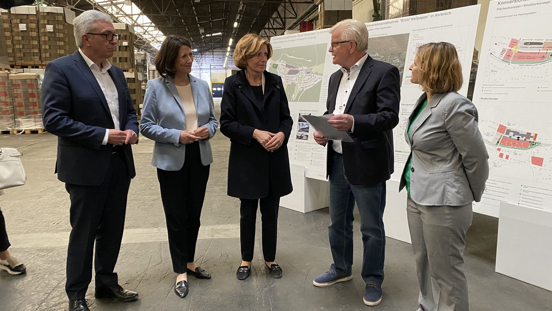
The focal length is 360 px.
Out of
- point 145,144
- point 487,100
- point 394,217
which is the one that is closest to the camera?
point 487,100

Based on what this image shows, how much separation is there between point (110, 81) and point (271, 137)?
98 centimetres

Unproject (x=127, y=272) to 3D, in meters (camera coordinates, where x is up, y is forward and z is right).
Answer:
(-0.84, 2.62, -1.07)

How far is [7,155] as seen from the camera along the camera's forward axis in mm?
2127

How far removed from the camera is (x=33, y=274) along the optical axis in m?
2.56

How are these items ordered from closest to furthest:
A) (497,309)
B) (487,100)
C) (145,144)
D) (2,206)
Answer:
(497,309) → (487,100) → (2,206) → (145,144)

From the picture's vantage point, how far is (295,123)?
387 cm

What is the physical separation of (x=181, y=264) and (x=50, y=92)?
4.19 ft

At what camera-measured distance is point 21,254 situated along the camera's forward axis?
289 cm

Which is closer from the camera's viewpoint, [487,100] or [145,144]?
[487,100]

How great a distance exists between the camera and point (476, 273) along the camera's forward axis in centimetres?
252

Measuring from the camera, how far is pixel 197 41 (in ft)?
93.6

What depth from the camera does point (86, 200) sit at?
75.6 inches

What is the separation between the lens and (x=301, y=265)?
2.68 metres

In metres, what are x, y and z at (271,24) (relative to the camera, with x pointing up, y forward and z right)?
(8.01, 22.14, -0.30)

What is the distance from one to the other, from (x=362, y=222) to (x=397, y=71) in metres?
0.88

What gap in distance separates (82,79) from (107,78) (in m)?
0.18

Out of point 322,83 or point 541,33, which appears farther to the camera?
point 322,83

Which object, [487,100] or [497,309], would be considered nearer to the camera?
[497,309]

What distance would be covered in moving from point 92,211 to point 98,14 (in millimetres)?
1047

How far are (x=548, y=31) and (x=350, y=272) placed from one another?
6.48 ft

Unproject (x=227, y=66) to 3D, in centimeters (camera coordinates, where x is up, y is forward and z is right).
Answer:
(976, 3984, -530)

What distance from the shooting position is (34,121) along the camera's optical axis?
9250 mm
